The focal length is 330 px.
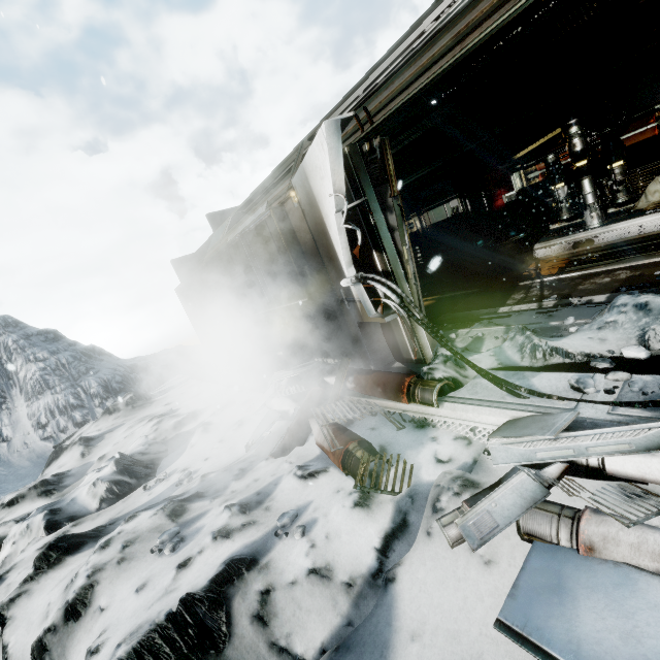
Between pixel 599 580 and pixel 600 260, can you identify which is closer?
pixel 599 580

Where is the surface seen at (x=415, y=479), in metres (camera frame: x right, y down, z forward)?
(0.71, 1.24, 2.74)

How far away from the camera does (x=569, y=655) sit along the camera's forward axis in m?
1.33

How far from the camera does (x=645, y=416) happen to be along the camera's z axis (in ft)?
6.81

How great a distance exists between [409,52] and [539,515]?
503 cm

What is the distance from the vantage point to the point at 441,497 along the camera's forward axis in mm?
2418

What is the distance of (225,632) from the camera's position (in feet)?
6.80

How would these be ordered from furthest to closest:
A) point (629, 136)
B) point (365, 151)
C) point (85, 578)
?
point (629, 136) > point (365, 151) > point (85, 578)

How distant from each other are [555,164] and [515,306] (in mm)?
4391

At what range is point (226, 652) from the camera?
2018 mm

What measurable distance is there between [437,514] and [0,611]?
3979 millimetres

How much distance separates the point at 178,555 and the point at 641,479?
3150 millimetres

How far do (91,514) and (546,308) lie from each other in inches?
296

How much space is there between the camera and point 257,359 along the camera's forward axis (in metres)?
8.01

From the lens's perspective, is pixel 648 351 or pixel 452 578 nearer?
pixel 452 578

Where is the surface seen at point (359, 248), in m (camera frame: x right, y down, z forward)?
(0.31, -0.87, 3.50)

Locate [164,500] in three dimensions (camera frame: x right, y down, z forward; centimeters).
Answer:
(-170, 175, 338)

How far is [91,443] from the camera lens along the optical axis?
25.6 feet

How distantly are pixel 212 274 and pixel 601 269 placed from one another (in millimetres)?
7984

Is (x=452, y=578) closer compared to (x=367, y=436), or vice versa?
(x=452, y=578)

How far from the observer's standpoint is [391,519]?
8.17ft

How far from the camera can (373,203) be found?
376 cm

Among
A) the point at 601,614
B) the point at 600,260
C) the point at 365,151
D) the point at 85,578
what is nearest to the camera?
the point at 601,614
